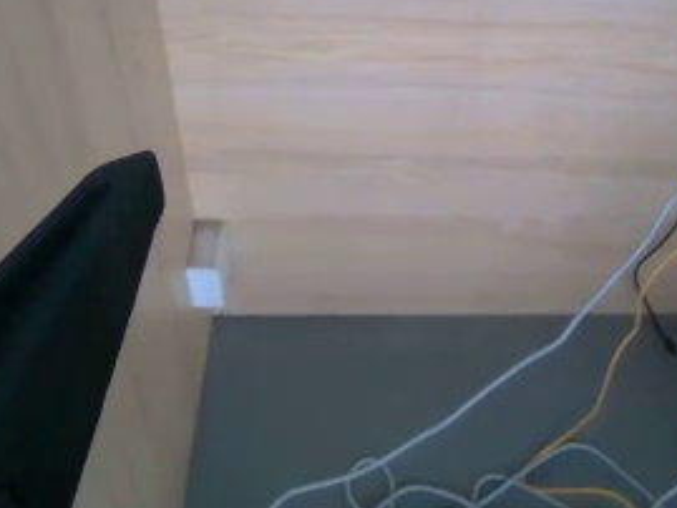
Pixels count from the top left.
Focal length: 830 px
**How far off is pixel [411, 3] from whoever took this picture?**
82.7 centimeters.

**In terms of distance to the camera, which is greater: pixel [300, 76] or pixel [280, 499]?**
Pixel [280, 499].

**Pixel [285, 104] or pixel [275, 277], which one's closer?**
Pixel [285, 104].

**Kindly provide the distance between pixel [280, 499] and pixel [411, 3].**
59.8 centimeters.

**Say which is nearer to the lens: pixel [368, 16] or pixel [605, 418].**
Pixel [368, 16].

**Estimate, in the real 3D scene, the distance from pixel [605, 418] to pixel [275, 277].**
46.7 centimeters.

